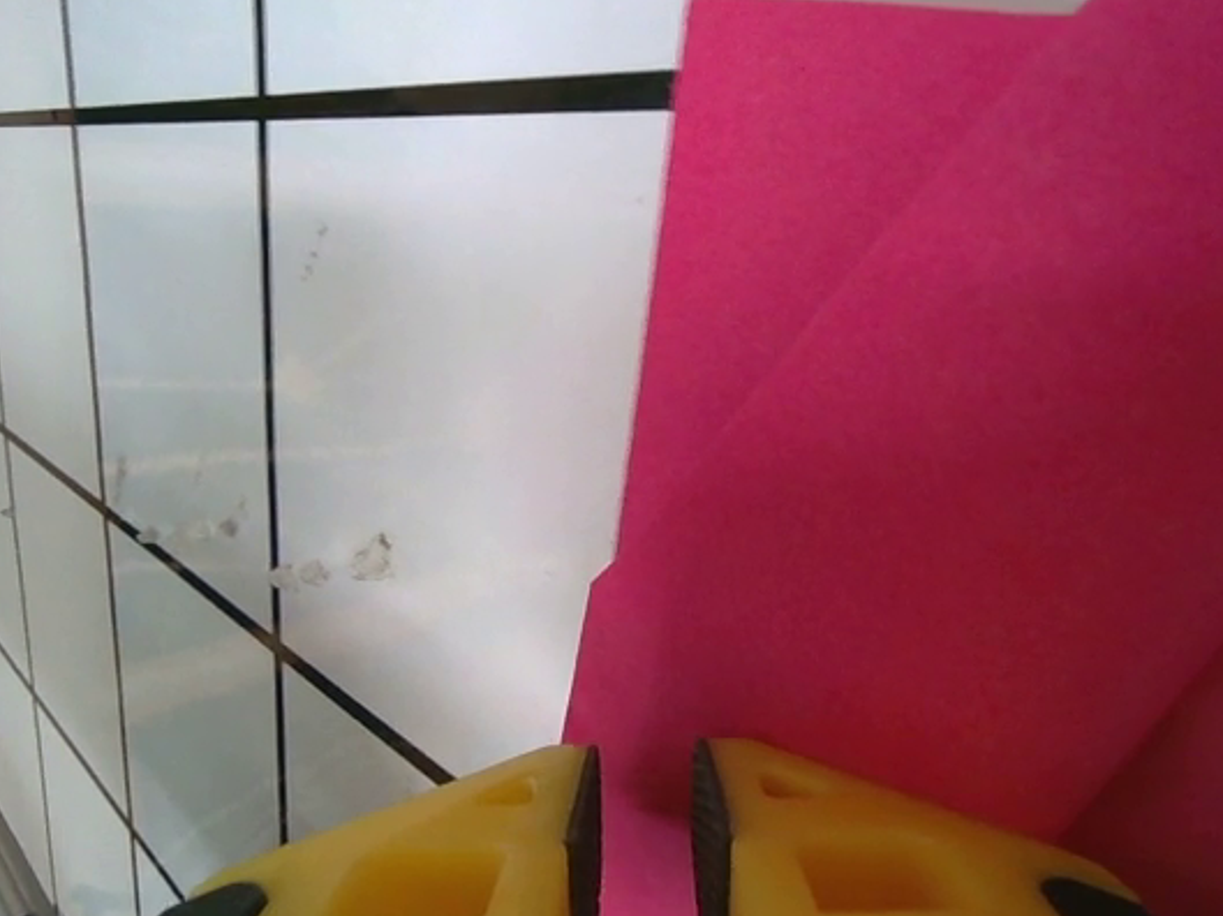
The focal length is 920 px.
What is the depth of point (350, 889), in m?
0.065
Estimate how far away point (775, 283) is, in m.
0.080
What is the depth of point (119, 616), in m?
0.250
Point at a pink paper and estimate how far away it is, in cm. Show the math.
Location: (1057, 431)
Endpoints: (824, 309), (1219, 644)
Apparent size = √((1219 - 824)² + (644 - 309)²) = 518 px
Real size ≈ 3.6 cm
Depth = focal length · real size / apparent size = 920 · 3.6 / 518 = 6.4 cm
